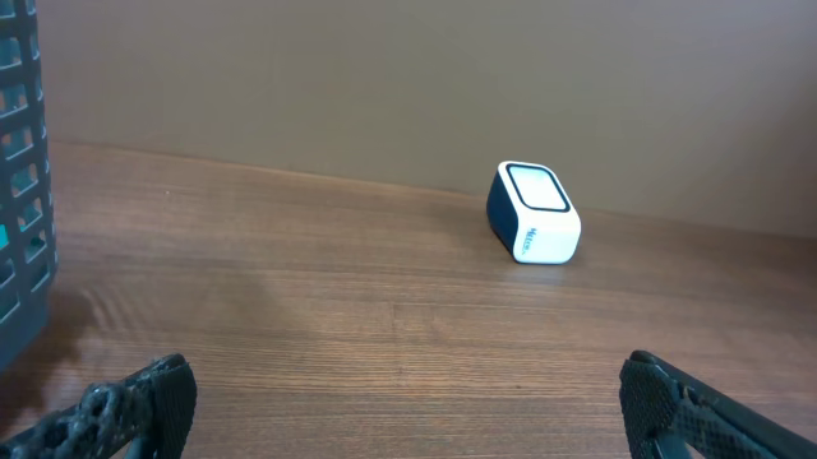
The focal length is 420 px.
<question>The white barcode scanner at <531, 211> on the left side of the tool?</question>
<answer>No</answer>
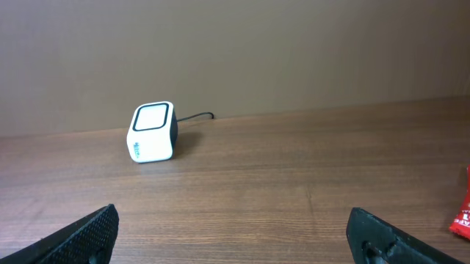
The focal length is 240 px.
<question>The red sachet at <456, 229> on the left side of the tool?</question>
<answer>No</answer>
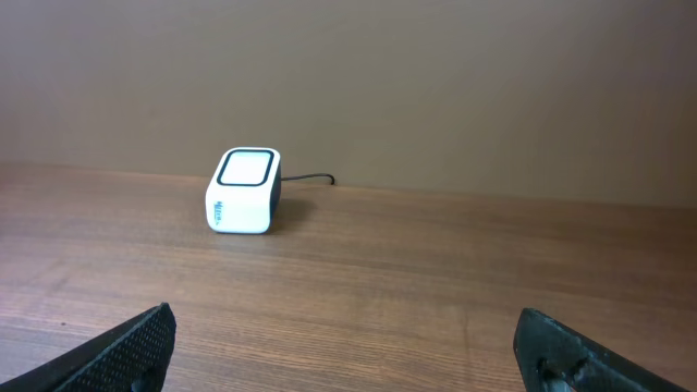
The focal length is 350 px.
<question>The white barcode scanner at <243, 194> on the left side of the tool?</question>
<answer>Yes</answer>
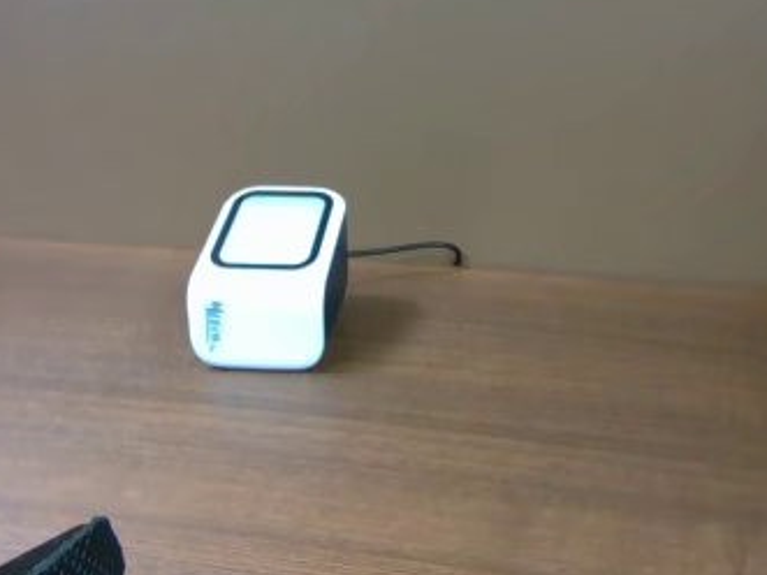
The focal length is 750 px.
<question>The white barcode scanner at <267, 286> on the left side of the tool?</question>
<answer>Yes</answer>
